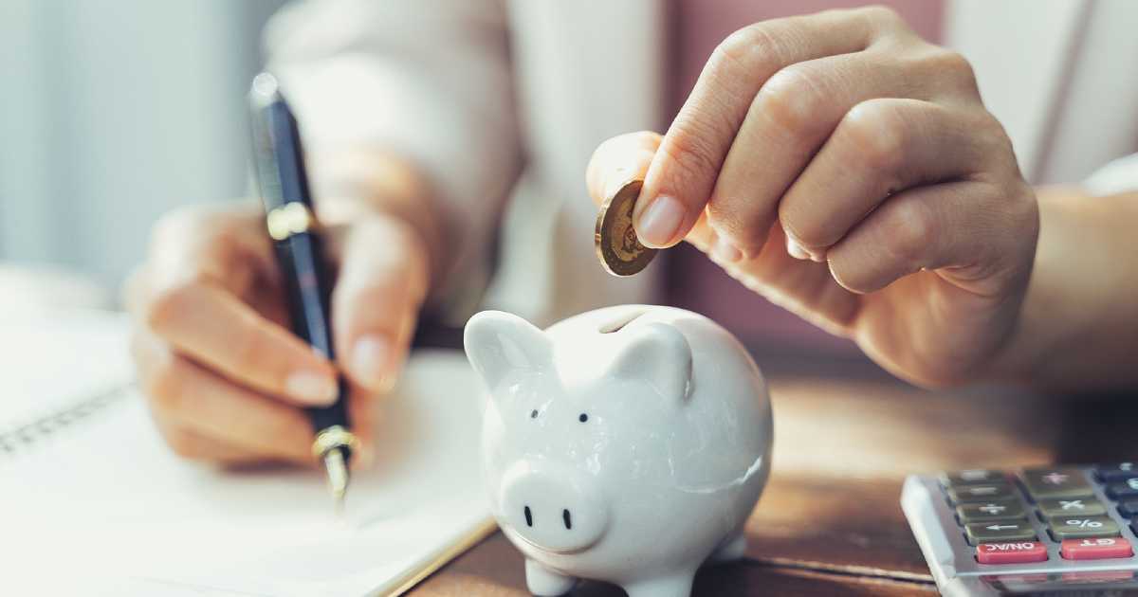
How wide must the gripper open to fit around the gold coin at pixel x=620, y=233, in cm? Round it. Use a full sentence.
The true width of the gold coin at pixel x=620, y=233 is 2 centimetres.
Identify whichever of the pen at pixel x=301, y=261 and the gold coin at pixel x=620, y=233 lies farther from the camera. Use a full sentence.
Comparing how far the pen at pixel x=301, y=261 and the gold coin at pixel x=620, y=233 are from the camera, the farther is the pen.
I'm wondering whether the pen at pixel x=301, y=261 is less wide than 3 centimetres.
Yes.
